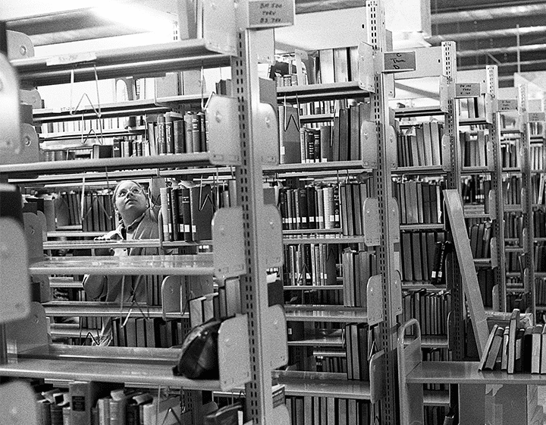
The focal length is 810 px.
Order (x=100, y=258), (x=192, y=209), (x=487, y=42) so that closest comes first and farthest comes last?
(x=100, y=258)
(x=192, y=209)
(x=487, y=42)

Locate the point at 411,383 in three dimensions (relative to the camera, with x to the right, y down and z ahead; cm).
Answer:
(71, 88, 420)

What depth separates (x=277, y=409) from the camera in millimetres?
3096

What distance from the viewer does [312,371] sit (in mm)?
5090

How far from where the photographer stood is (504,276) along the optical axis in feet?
20.9

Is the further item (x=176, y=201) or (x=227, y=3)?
(x=176, y=201)

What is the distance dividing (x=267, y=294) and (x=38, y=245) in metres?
1.23

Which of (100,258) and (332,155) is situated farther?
(332,155)

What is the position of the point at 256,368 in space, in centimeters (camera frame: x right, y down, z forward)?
(-6, 57, 299)

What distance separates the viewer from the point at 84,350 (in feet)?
11.6

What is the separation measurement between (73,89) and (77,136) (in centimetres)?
65

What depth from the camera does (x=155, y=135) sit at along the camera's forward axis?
5.03m

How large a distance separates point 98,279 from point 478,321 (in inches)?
93.9

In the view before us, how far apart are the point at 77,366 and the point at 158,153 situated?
1639mm

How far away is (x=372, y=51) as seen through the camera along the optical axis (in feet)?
13.9

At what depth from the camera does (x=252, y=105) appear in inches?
118

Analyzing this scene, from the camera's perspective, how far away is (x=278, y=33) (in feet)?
21.5

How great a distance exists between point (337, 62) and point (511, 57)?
1174 cm

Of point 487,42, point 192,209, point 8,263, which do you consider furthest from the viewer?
point 487,42

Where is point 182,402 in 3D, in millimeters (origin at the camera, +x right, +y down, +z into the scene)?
(-456, 957, 4102)

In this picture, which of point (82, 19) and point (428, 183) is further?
point (82, 19)

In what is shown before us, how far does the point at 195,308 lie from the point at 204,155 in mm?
1192

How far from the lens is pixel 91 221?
6.74 meters
